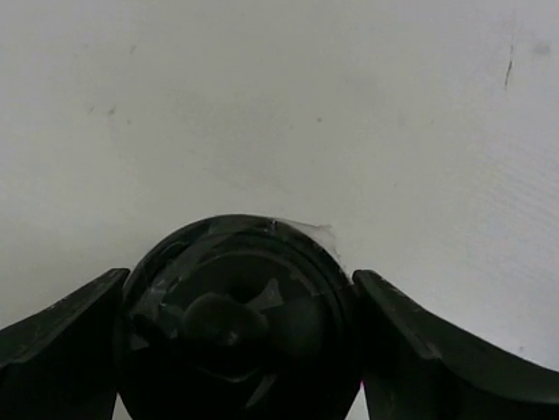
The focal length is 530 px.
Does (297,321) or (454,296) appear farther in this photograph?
(454,296)

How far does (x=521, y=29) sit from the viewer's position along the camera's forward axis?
27.6 centimetres

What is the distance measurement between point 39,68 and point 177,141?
8.5 cm

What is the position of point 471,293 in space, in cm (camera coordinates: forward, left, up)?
(23.7, -8.6, -3.7)

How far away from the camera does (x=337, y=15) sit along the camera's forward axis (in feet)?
0.910

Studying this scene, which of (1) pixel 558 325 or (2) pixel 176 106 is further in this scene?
(2) pixel 176 106

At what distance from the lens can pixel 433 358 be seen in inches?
3.30

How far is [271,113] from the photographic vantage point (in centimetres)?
26.1

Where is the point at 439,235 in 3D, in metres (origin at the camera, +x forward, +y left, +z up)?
(0.245, -0.073, -0.012)

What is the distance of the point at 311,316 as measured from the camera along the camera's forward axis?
0.121m

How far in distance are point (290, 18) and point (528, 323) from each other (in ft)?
0.613

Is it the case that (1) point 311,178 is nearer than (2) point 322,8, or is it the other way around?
(1) point 311,178

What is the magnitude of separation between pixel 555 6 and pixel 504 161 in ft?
0.306

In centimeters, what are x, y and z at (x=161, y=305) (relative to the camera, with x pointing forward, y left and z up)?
(12.0, 2.7, -2.2)

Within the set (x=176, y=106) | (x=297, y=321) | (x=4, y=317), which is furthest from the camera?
(x=176, y=106)

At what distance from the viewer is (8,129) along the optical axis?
0.259m

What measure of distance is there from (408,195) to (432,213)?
1.4cm

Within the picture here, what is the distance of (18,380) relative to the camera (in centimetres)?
7.8

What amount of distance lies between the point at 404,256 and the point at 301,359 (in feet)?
0.439

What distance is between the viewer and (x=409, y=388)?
0.306 feet

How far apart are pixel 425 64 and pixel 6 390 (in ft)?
0.809

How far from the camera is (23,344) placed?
89 millimetres

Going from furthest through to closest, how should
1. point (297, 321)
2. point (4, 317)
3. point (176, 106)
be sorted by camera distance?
point (176, 106), point (4, 317), point (297, 321)
